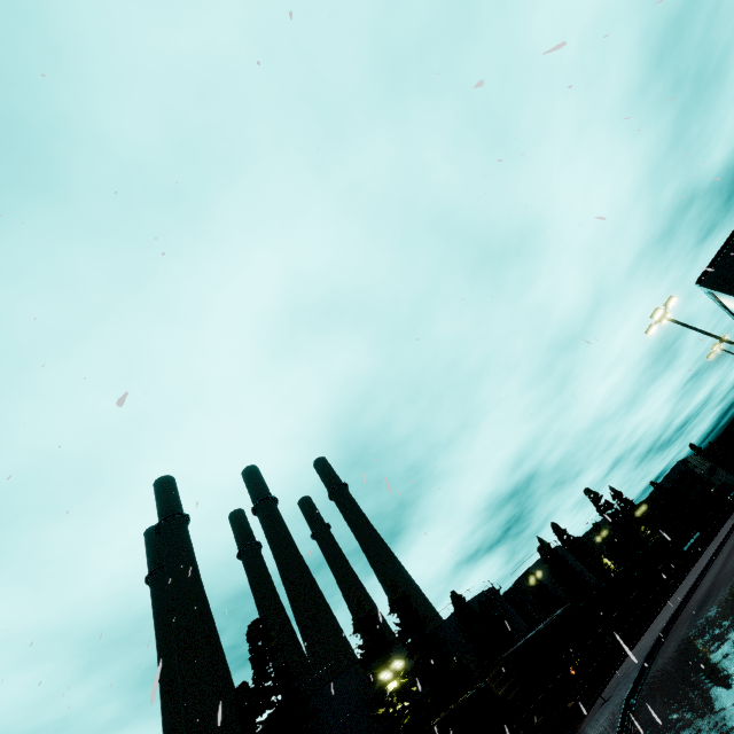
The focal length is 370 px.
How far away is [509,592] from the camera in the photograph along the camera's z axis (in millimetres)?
62125

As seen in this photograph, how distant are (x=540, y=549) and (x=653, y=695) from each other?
153ft

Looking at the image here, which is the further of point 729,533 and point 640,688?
point 729,533

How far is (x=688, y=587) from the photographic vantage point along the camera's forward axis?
31.5 m

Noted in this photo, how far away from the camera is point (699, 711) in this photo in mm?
10617

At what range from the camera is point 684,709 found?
11719 mm

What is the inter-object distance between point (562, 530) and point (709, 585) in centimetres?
5540

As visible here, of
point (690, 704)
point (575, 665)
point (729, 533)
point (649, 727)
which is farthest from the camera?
point (729, 533)

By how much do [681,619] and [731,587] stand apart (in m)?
6.41

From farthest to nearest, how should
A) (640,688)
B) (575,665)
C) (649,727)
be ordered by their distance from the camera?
(575,665) → (640,688) → (649,727)

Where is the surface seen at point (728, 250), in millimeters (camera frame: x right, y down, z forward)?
(15467, -4976, 15688)

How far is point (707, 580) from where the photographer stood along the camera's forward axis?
2862cm

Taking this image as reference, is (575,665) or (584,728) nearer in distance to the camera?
(584,728)

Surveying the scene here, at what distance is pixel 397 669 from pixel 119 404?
131 ft

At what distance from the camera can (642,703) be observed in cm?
1638

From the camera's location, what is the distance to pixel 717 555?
3600cm

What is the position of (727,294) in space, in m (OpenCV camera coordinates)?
(15.24, -3.08, 15.51)

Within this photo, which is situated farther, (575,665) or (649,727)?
(575,665)

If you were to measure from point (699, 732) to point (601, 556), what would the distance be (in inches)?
2340

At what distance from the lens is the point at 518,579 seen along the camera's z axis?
62.1 meters

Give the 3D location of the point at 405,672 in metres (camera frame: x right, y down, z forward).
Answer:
(3.23, 25.73, 30.89)

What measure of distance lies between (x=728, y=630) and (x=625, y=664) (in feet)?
54.4

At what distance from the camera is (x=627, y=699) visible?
59.5ft
